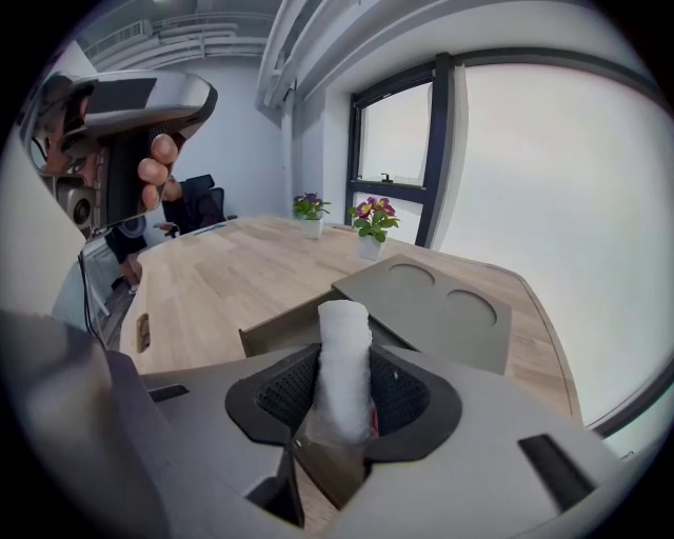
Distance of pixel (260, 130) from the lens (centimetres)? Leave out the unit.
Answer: 150.9
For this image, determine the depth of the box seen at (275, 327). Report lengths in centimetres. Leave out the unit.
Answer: 18.3
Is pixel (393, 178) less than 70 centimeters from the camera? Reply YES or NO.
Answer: NO.
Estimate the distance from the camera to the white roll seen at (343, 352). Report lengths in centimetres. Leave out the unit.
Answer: 9.2
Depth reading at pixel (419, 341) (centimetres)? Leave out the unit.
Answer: 14.6
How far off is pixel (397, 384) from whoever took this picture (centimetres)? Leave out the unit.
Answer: 6.8
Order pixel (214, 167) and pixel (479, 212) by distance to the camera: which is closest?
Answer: pixel (479, 212)
